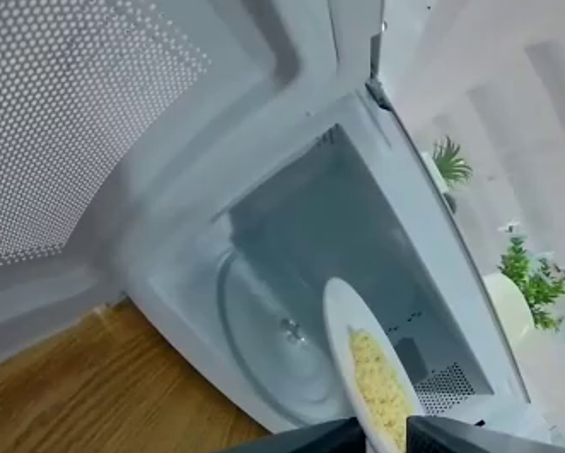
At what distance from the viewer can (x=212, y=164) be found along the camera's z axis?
158 millimetres

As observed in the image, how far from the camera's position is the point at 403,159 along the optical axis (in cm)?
15.0

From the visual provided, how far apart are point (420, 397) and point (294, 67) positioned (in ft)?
1.05

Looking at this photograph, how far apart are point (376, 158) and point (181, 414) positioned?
0.24 meters

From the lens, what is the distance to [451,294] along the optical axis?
15.2 cm

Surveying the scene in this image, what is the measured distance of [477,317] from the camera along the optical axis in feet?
0.49

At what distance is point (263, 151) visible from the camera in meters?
0.16

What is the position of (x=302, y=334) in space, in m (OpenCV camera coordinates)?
(0.021, 0.138, 0.319)

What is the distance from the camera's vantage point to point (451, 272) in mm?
150

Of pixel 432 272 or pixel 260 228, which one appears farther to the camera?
pixel 260 228

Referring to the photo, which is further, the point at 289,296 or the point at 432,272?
the point at 289,296

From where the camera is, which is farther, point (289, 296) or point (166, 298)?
point (289, 296)

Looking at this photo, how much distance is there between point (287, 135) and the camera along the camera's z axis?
15.8cm

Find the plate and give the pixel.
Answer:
(371,380)

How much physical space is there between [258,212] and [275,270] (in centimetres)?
9.3

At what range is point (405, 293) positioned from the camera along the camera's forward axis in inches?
15.80

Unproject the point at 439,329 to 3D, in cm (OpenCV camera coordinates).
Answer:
(22.3, 14.5, 30.5)

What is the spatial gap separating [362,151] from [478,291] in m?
0.13
